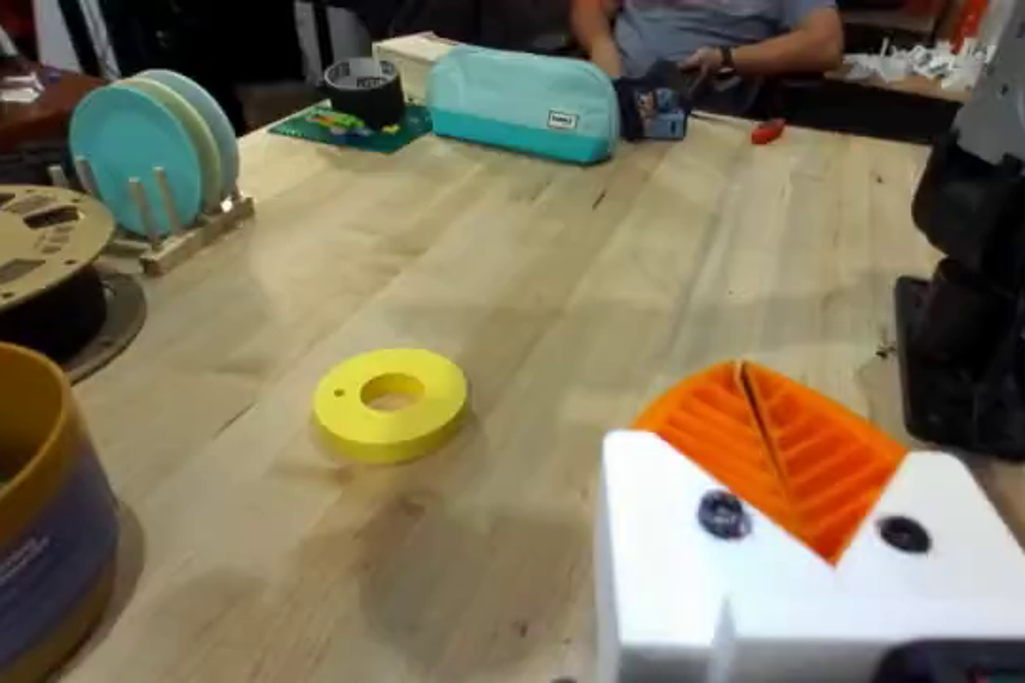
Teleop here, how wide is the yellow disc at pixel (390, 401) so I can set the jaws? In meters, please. roughly 0.086 m
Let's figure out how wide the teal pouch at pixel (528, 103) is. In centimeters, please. Looks like 10.4 cm.
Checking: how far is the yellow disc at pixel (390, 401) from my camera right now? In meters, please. It's roughly 0.426 m from the lens.
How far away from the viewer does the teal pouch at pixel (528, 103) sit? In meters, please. Roughly 0.761 m.
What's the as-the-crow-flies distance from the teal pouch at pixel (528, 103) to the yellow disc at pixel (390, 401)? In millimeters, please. Somewhere around 456 mm.
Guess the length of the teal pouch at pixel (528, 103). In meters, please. 0.226 m, roughly.
